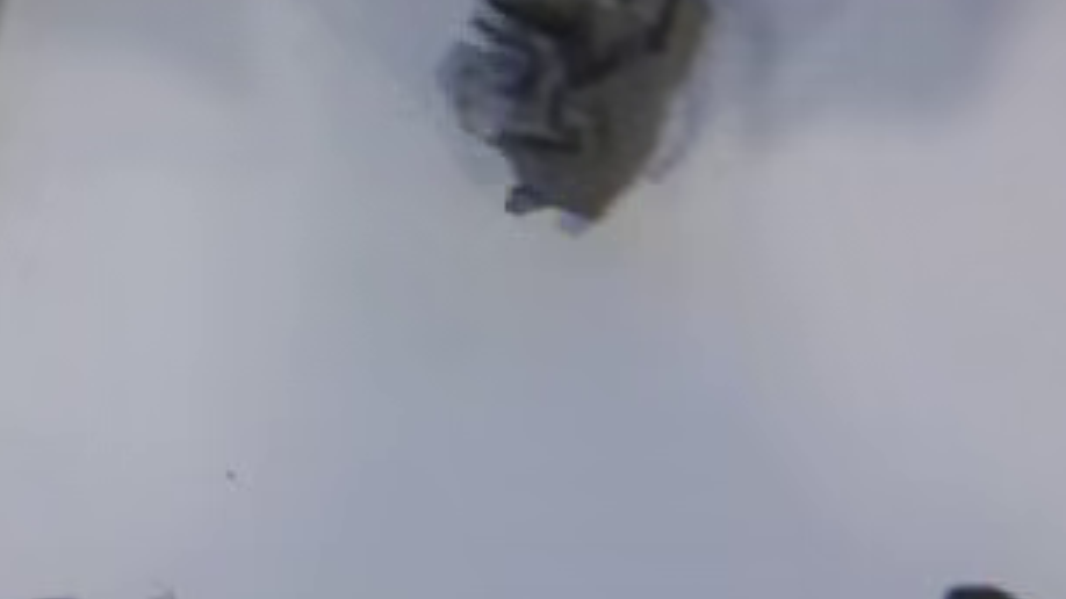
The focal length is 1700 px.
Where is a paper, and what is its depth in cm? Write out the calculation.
Location: (583, 47)
Edge pixels: (473, 17), (674, 112)
Size in the image = √((674 - 473)² + (112 - 17)²) = 222 px
True size ≈ 2.4 cm
Depth = focal length · true size / size in the image = 1700 · 2.4 / 222 = 18.4 cm
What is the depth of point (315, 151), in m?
0.205
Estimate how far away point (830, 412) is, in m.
0.204
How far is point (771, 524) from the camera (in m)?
0.210
